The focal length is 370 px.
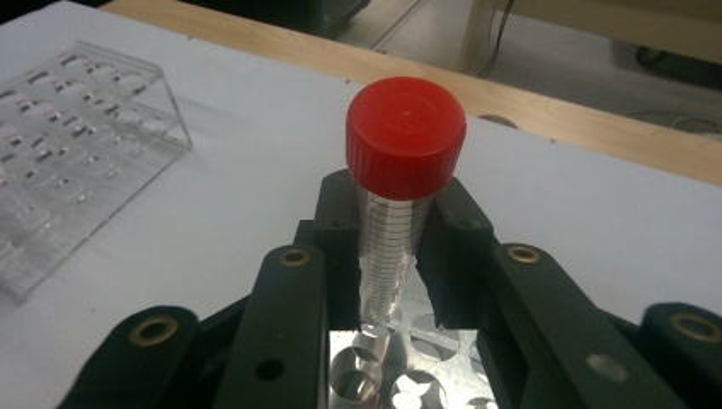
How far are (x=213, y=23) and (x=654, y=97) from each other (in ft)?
6.112

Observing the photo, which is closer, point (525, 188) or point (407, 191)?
point (407, 191)

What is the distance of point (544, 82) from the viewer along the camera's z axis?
1639 millimetres

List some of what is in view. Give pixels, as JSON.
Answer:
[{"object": "metal rack", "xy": [401, 379]}, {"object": "clear rack", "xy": [68, 145]}]

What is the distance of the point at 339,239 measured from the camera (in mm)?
77

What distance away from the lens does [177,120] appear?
280 mm

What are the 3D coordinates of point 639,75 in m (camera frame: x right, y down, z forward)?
(1.305, -0.605, 1.709)

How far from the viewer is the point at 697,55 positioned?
1.183 m

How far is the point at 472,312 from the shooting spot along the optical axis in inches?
3.36

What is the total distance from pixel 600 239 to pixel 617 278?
0.031 meters

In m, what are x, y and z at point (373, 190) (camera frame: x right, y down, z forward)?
(0.002, -0.003, 0.065)

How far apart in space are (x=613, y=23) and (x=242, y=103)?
4.545ft

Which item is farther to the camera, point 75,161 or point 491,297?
point 75,161

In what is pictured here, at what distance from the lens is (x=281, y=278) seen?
0.068 m

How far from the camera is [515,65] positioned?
172.2cm

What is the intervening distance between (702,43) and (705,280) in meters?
1.369

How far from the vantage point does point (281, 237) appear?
9.94 inches

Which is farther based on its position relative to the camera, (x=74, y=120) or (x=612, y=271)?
(x=612, y=271)
